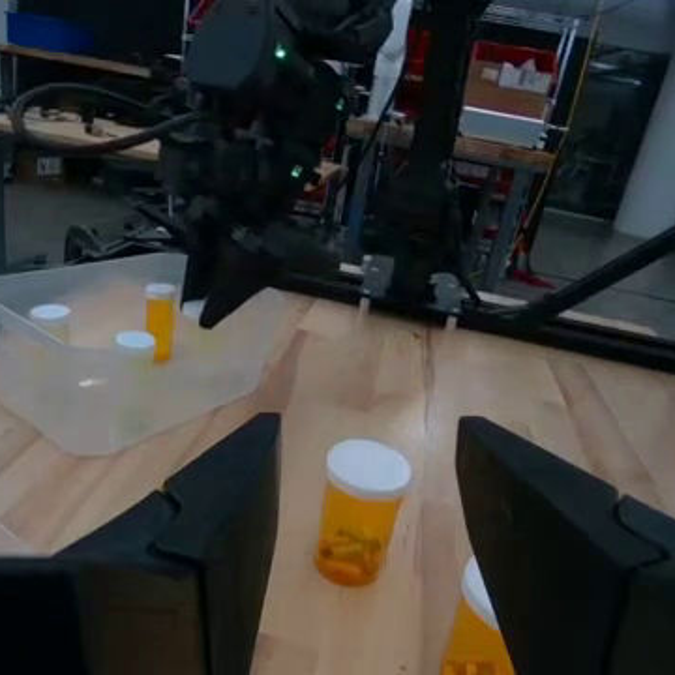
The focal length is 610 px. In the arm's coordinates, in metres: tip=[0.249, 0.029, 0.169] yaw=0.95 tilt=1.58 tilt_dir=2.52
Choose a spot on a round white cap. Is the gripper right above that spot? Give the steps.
Round white cap: pixel (162, 291)
Where the gripper would land: below the picture
Error right in the picture ≈ -0.135 m
Error up in the picture ≈ 0.412 m
Picture right, in the arm's axes = (cos(yaw), sin(yaw)) = (cos(0.95), sin(0.95)) = (0.582, 0.813)
Picture up, in the arm's axes = (-sin(yaw), cos(yaw)) = (-0.813, 0.582)
Move = error right × picture right + error up × picture up = -0.135 × (0.582, 0.813) + 0.412 × (-0.813, 0.582) = (-0.414, 0.130) m
New position = tip + move = (0.249, 0.029) + (-0.414, 0.130) = (-0.165, 0.159) m
Length of the move = √((-0.414)² + 0.130²) = 0.434 m
Lined up (within 0.02 m)? 0.434 ≥ 0.02, so no
